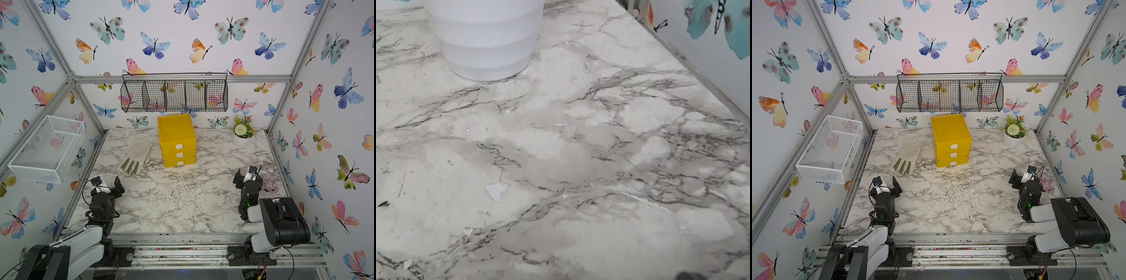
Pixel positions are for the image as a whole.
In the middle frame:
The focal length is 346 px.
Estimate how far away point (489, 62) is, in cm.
32.2
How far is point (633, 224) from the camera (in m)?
0.222
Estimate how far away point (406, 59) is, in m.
0.375
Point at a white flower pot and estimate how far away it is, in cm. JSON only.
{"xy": [482, 7], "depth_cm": 28.1}
